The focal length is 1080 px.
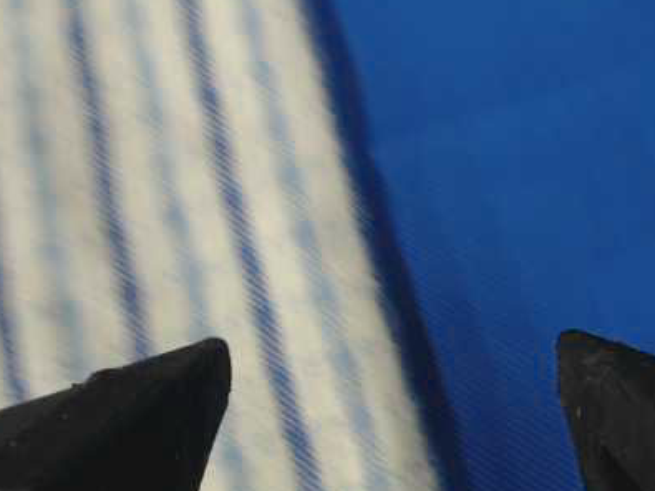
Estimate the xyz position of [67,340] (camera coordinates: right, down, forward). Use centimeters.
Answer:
(-5.6, 2.1, 23.6)

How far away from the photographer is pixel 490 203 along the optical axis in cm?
22.7

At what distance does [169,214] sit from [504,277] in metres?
0.07

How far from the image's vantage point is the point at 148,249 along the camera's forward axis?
240 mm

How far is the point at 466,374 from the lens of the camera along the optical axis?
21.6 centimetres

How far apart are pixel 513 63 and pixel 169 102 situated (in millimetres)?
78

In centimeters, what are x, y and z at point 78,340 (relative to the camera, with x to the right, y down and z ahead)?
(-5.3, 2.1, 23.5)

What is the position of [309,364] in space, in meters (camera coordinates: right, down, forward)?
(-0.004, 0.025, 0.223)

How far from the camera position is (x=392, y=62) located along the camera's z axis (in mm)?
244

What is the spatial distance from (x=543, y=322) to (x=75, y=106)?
0.391ft

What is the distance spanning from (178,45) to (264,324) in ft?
0.24

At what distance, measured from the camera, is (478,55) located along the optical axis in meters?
0.24

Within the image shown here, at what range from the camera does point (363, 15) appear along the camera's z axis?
9.82 inches

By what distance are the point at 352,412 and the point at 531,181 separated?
0.202 ft

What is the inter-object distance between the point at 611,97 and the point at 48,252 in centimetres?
12.8

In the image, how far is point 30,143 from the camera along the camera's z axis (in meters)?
0.26

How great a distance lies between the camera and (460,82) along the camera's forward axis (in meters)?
0.24

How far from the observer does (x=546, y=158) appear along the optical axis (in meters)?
0.23
